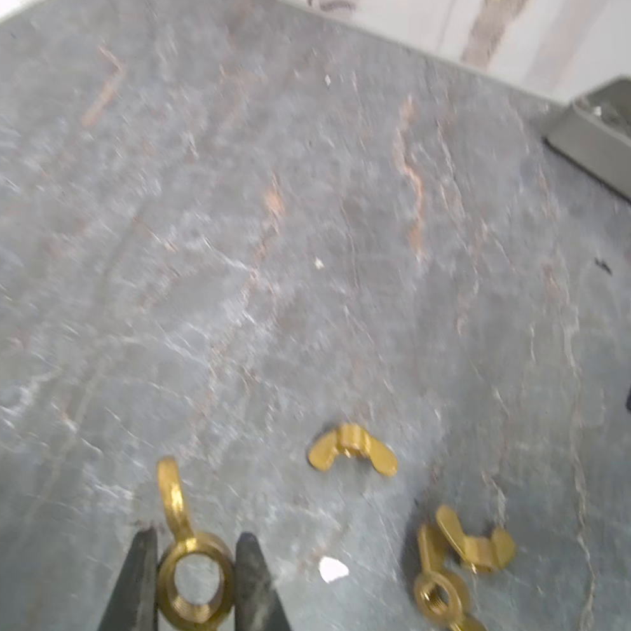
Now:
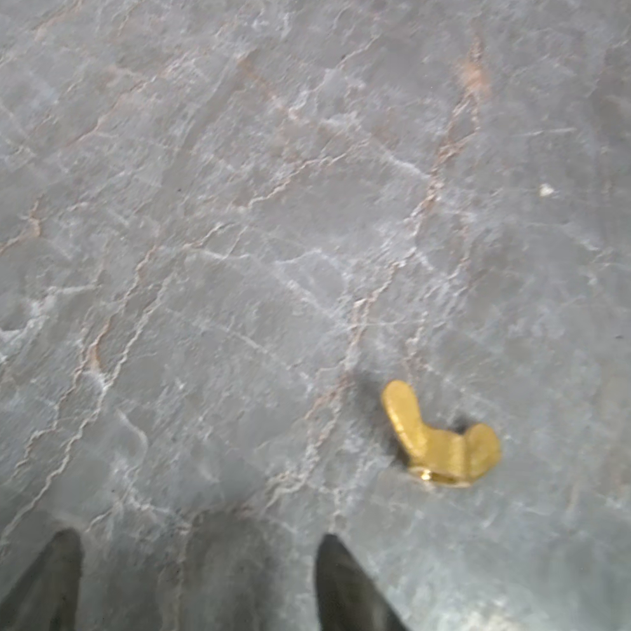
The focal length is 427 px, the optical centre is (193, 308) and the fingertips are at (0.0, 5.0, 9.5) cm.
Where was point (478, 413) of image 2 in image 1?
[285, 398]
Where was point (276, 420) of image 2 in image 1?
[173, 425]
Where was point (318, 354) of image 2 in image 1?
[194, 384]
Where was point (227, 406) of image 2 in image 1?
[145, 423]
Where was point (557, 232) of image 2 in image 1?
[326, 287]
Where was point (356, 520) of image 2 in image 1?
[223, 470]
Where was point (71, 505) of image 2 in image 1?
[63, 496]
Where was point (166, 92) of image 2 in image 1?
[88, 245]
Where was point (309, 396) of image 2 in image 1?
[191, 409]
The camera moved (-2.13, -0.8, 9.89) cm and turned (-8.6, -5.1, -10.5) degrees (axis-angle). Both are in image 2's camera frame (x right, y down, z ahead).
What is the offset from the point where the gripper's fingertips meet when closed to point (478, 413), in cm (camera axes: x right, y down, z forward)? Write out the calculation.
Same point in image 1: (285, 398)
Lens distortion: small
Corrected for the turn = (285, 398) rotated by (8.6, 5.1, 10.5) degrees = (311, 353)
Shift in x = 311 − 478 = -167 px
Pixels from centre = 311 − 193 = 118 px
Depth = (focal length × move right − pixels from centre × move ahead) ÷ shift = (427 × (-2.13) − 118 × 9.89) ÷ (-167) = (-909.51 − 1167.02) ÷ (-167) = -2076.53 ÷ (-167) = 12.4 cm
Right of the camera ≈ 8.2 cm
Down from the camera ≈ 2.9 cm
Offset = (right, down, depth) − fingertips = (8.2, 2.9, 12.4) − (0.0, 5.0, 9.5) = (8.2, -2.1, 2.9) cm
Would closing now pinch that exact spot? no
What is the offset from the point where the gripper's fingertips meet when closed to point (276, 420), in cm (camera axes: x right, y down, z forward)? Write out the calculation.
Same point in image 1: (173, 425)
Lens distortion: small
Corrected for the turn = (173, 425) rotated by (8.6, 5.1, 10.5) degrees = (196, 357)
Shift in x = 196 − 276 = -80 px
Pixels from centre = 196 − 193 = 3 px
Depth = (focal length × move right − pixels from centre × move ahead) ÷ shift = (427 × (-2.13) − 3 × 9.89) ÷ (-80) = (-909.51 − 29.67) ÷ (-80) = -939.18 ÷ (-80) = 11.7 cm
Right of the camera ≈ 2.3 cm
Down from the camera ≈ 2.9 cm
Offset = (right, down, depth) − fingertips = (2.3, 2.9, 11.7) − (0.0, 5.0, 9.5) = (2.3, -2.1, 2.2) cm
Would closing now pinch that exact spot? no
